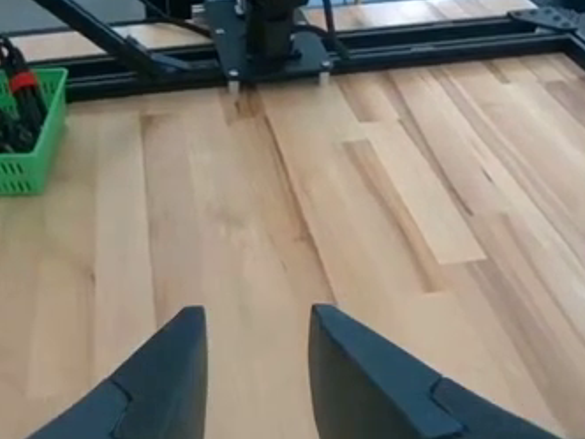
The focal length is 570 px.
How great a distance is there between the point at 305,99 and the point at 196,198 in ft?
0.67

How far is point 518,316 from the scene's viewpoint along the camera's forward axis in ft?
1.48

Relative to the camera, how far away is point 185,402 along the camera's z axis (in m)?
0.07

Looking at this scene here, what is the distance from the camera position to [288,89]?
672 mm

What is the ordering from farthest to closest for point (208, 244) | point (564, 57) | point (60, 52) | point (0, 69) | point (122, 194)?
point (564, 57) > point (60, 52) > point (0, 69) > point (122, 194) > point (208, 244)

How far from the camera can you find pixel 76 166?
0.55 meters

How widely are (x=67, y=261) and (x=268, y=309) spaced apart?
0.572 feet

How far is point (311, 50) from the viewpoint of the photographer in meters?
0.69

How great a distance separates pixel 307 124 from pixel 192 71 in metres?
0.15

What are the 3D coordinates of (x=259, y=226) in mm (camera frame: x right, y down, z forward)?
(-30, 6, 504)

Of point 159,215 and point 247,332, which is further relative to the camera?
point 159,215

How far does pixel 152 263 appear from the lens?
46.4cm

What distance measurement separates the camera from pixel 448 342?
42.8cm

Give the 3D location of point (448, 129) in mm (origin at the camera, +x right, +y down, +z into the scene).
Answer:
(159, -94, 629)

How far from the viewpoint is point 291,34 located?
0.66m

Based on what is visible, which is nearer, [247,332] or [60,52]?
[247,332]

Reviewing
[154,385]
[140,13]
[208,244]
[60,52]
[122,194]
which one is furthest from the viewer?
[140,13]

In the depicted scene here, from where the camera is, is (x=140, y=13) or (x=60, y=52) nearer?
(x=60, y=52)

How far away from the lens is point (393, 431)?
0.235ft

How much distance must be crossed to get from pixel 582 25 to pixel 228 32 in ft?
6.59

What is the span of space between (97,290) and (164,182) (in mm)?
140

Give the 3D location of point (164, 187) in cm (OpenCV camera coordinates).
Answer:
(-12.3, -3.0, 53.5)
